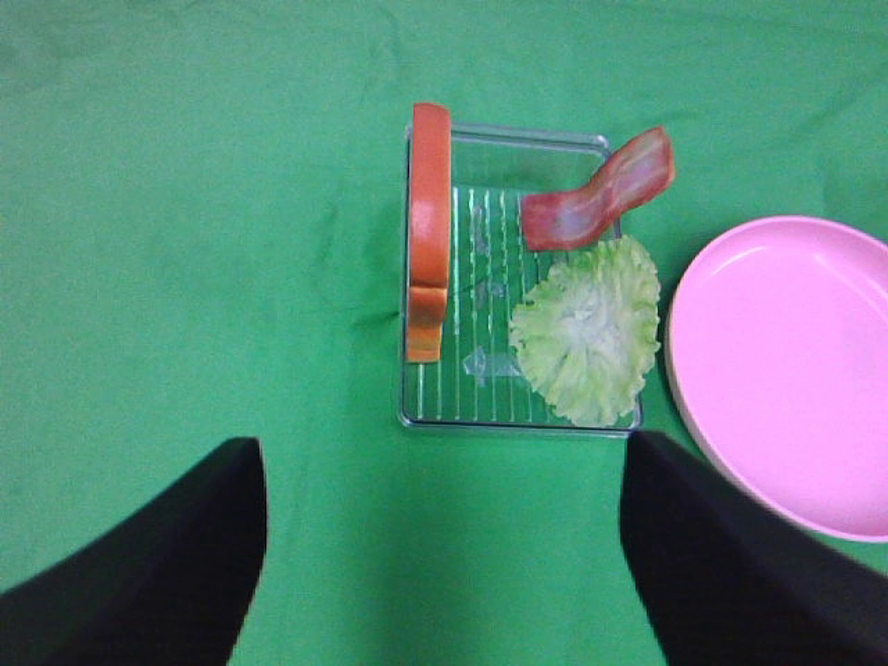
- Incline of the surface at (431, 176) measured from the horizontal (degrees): 7
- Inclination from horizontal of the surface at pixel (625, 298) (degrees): 86
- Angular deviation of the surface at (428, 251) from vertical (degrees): 42
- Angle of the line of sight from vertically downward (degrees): 22
